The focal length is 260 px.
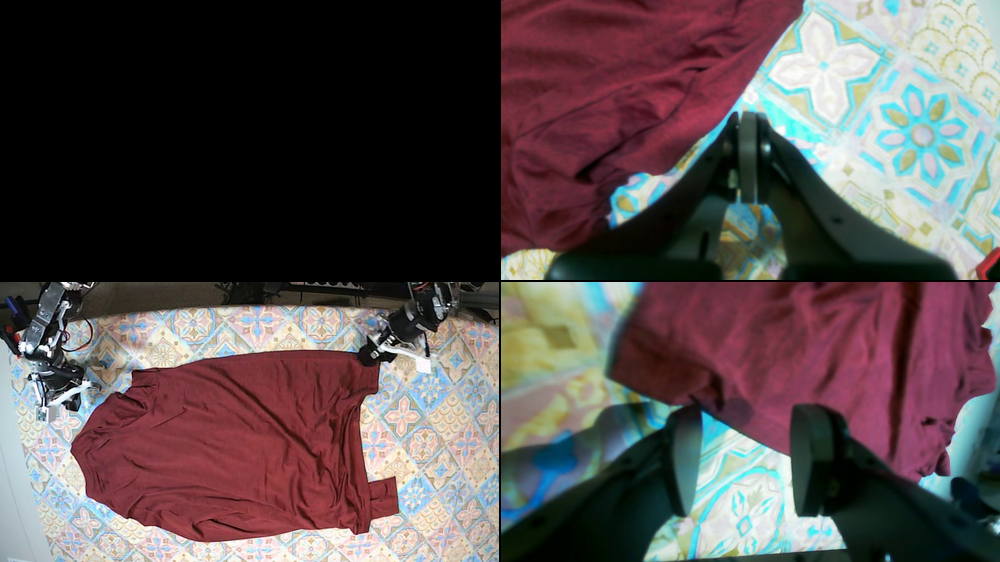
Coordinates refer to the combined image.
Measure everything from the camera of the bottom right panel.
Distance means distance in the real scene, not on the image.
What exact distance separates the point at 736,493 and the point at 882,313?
0.642 feet

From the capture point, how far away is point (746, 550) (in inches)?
7.27

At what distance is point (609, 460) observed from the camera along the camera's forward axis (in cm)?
11.0

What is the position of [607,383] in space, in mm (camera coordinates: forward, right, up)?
(104, -56, 15)

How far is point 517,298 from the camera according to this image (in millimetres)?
83

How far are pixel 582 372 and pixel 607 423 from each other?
0.02 m

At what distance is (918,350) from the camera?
0.28m

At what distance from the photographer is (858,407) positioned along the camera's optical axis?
237mm

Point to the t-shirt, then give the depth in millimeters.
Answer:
(828, 343), 188 millimeters

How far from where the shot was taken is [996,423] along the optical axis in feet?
3.51

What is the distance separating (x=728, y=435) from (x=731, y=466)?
20 mm

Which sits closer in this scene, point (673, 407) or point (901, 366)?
point (673, 407)

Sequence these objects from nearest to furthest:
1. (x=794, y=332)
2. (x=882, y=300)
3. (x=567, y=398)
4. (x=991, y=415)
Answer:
1. (x=567, y=398)
2. (x=794, y=332)
3. (x=882, y=300)
4. (x=991, y=415)

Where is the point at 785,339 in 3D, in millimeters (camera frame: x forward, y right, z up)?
(162, 21, 50)

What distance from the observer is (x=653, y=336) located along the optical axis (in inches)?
4.42

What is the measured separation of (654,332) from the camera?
0.11 metres

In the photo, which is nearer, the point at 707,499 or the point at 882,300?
the point at 707,499
